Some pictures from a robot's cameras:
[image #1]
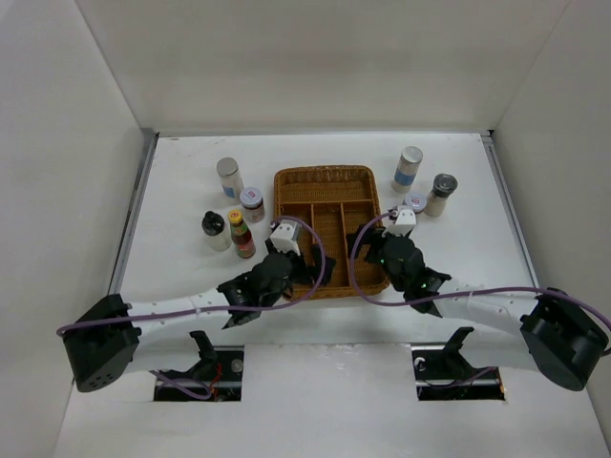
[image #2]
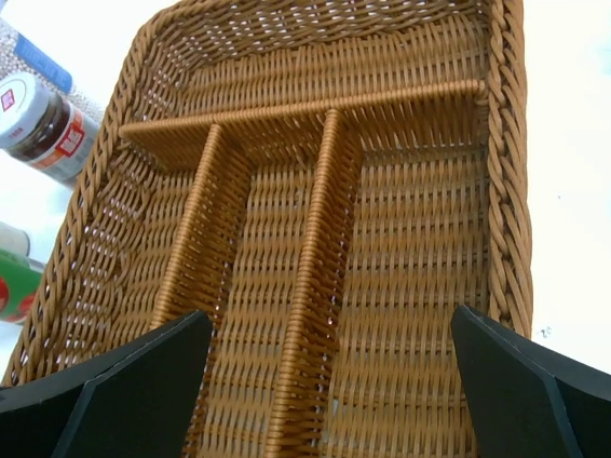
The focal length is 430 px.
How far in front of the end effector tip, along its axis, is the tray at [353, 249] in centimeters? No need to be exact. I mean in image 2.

~10 cm

